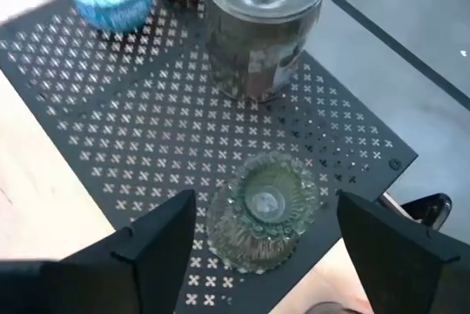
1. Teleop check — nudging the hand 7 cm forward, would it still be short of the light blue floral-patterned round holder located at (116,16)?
Yes.
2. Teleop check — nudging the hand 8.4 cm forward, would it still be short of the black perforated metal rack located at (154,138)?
Yes.
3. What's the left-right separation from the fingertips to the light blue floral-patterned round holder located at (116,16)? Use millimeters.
Left by 112 mm.
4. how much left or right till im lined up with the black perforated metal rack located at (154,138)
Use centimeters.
Left by 7.9 cm.
